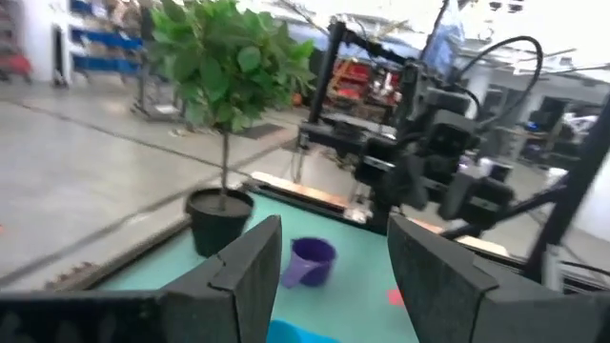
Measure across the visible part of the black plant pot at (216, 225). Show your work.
Physical size ~ 10.6 cm
Edges: (191, 226), (252, 210)
Apparent size = sqrt((252 - 191)**2 + (226 - 210)**2) = 63 px
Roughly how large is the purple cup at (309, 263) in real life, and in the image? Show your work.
Physical size ~ 8.7 cm
Edges: (304, 283), (317, 239)
Apparent size = sqrt((317 - 304)**2 + (283 - 239)**2) = 46 px
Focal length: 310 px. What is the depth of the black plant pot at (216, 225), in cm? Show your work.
Distance from the camera = focal length * physical size / apparent size = 310 * 10.6 / 63 = 52.2 cm
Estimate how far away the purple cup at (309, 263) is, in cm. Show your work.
Distance from the camera = focal length * physical size / apparent size = 310 * 8.7 / 46 = 58.6 cm
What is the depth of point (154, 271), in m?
0.488
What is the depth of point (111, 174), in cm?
269.6
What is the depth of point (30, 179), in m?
2.347
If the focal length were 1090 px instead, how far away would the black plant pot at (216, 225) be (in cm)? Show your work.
Distance from the camera = focal length * physical size / apparent size = 1090 * 10.6 / 63 = 183.4 cm
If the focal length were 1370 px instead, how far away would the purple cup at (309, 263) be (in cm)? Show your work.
Distance from the camera = focal length * physical size / apparent size = 1370 * 8.7 / 46 = 259.1 cm
